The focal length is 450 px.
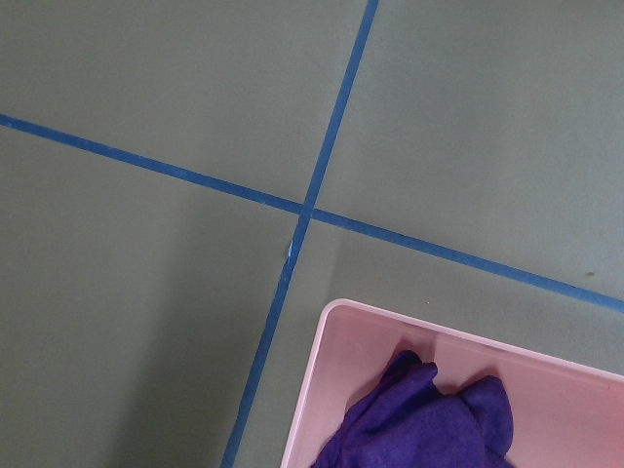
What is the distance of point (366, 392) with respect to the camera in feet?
1.273

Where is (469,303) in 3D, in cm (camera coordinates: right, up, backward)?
(13.9, -6.3, -40.0)

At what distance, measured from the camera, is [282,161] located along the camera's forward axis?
16.41 inches

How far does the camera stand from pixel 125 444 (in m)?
0.380

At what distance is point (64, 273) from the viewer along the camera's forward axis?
1.313ft

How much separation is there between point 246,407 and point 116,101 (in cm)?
30.3

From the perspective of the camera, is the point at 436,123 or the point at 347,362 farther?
the point at 436,123

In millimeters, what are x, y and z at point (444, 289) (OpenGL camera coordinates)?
(117, -50, -402)

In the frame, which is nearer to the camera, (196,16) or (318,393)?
(318,393)

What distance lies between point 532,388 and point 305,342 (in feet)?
0.655

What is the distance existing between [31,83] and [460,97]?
1.334ft

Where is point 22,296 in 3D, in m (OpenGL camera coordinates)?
(-0.256, -0.057, -0.397)

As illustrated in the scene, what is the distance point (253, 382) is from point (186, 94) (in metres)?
0.271

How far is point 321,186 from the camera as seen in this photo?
414 millimetres

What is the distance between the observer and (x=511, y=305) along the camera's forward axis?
1.312ft

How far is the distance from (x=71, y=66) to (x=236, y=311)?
0.923 feet

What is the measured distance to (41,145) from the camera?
1.368ft

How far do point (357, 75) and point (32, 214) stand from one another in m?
0.326

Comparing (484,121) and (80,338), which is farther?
(484,121)

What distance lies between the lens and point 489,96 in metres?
0.428

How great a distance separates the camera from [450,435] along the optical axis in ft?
1.169
